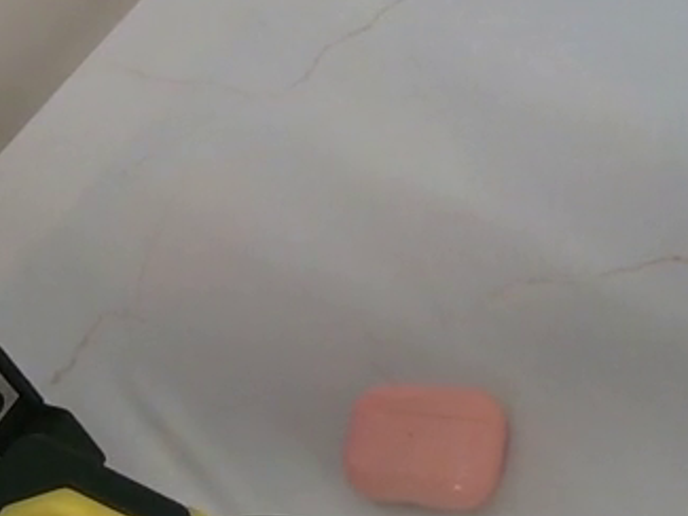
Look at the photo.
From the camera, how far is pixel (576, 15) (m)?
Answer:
0.398 meters
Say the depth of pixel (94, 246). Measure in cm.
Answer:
45.8 centimeters
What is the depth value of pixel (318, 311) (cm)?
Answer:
37.0 centimeters
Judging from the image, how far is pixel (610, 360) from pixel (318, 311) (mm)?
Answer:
125 millimeters
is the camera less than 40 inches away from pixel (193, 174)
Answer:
Yes
